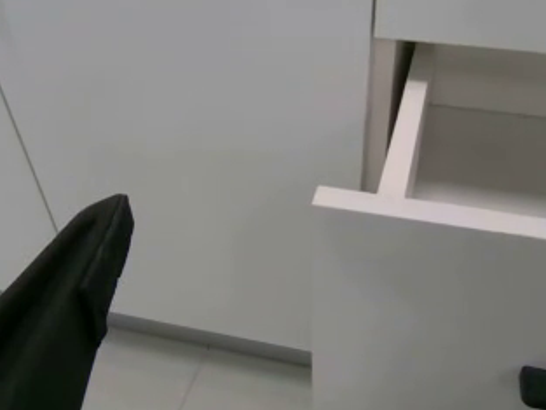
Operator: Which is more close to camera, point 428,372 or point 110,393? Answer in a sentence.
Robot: That's point 428,372.
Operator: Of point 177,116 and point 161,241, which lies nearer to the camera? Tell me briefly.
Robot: Point 177,116, it seems.
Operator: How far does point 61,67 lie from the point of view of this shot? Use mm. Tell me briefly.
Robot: Depth: 551 millimeters.
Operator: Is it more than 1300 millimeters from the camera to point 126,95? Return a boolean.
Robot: False
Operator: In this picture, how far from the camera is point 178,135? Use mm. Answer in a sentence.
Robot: Its depth is about 557 millimeters.
